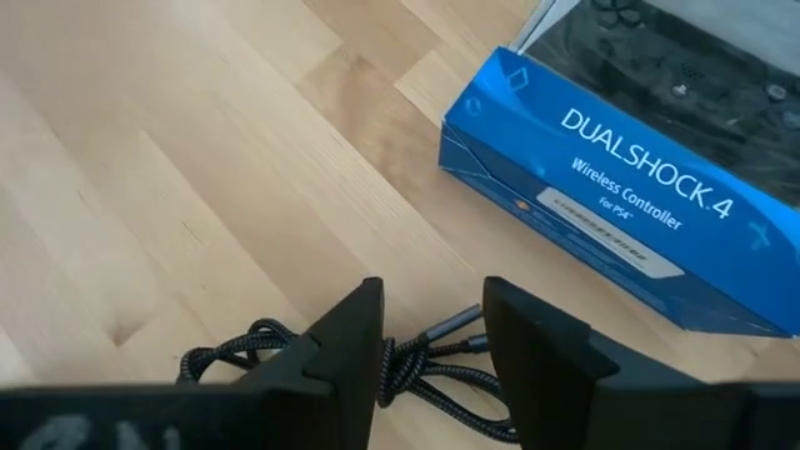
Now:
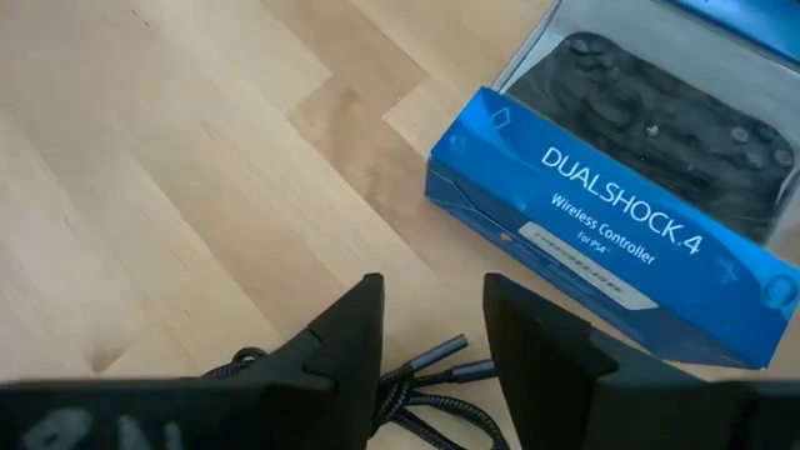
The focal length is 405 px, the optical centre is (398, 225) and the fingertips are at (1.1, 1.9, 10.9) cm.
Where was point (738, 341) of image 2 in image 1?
[769, 309]
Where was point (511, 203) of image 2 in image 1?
[529, 168]
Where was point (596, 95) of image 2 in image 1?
[621, 53]
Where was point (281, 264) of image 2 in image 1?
[295, 236]
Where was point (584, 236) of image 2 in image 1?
[606, 202]
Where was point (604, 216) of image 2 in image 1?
[627, 180]
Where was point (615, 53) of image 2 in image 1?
[641, 7]
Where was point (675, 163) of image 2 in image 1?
[705, 123]
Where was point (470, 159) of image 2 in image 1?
[486, 123]
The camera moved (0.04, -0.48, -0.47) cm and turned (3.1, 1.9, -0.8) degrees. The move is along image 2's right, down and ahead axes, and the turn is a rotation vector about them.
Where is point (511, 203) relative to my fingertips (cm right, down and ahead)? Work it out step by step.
In image 1: (529, 168)
Lens distortion: small
Corrected for the turn = (529, 168) rotated by (-3.1, -1.9, 0.8) degrees = (514, 192)
Shift in y = 192 − 203 = -11 px
Pixels from centre = 192 − 225 = -33 px
Depth = (focal length × move down − pixels from centre × move ahead) / shift = (405 × (-0.48) − (-33) × (-0.47)) / (-11) = (-194.4 − 15.51) / (-11) = -209.91 / (-11) = 19.1 cm
Right of the camera = (x − centre x) × depth / focal length = (511 − 398) × 19.1 / 405 = 5.3 cm
Down from the camera = (y − centre y) × depth / focal length = (203 − 225) × 19.1 / 405 = -1.0 cm
From the fingertips = (right, down, depth) − fingertips = (5.3, -1.0, 19.1) − (1.1, 1.9, 10.9) = (4.2, -2.9, 8.2) cm
If I closed now, would that point be between the fingertips? no
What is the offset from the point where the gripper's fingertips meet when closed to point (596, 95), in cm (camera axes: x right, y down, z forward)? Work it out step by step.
In image 1: (621, 53)
Lens distortion: small, but there's too little parallax to triangulate reliably
Estimated depth ≈ 22.2 cm
Right of the camera ≈ 11.0 cm
Down from the camera ≈ -7.2 cm
From the fingertips = (right, down, depth) − fingertips = (11.0, -7.2, 22.2) − (1.1, 1.9, 10.9) = (9.9, -9.1, 11.3) cm
If I closed now, would that point be between the fingertips? no
